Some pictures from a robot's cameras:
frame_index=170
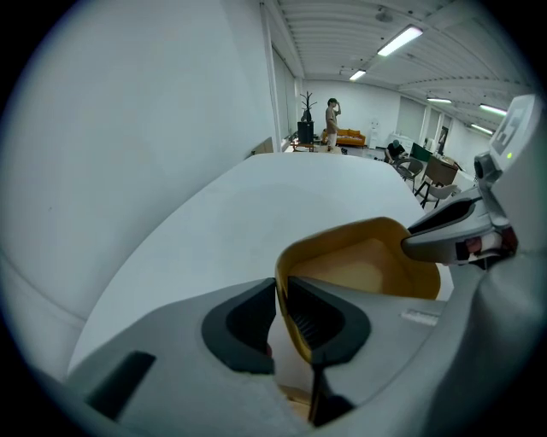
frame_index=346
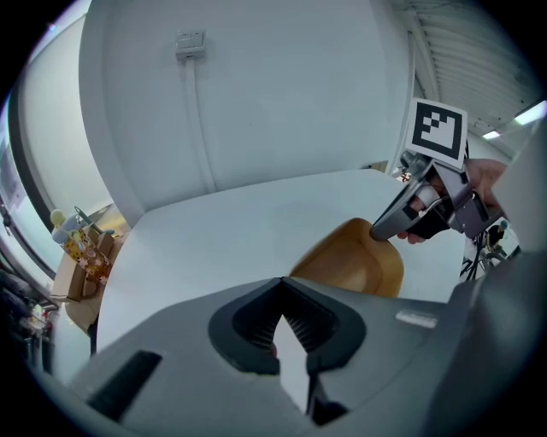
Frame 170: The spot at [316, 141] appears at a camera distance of 373 centimetres.
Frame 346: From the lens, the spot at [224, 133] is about 37 centimetres away.
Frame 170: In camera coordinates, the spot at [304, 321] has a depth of 8 centimetres.
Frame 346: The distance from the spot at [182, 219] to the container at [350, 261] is 41 centimetres.
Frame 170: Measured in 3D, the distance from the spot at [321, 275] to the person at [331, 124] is 349 centimetres.
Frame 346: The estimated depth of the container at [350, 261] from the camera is 16 centimetres.
